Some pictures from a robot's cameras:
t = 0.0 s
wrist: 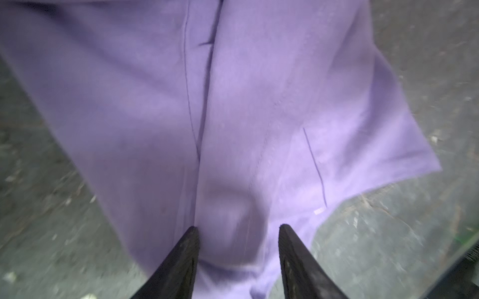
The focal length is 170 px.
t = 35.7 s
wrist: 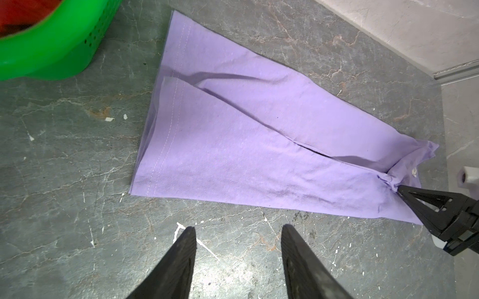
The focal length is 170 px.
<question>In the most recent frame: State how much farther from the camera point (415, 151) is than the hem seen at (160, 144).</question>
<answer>It's 20.1 cm farther away.</answer>
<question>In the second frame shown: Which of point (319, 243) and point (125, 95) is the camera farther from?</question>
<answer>Point (319, 243) is more distant.</answer>
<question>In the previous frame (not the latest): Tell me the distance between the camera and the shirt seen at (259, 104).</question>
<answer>I'd estimate 10.5 cm.</answer>
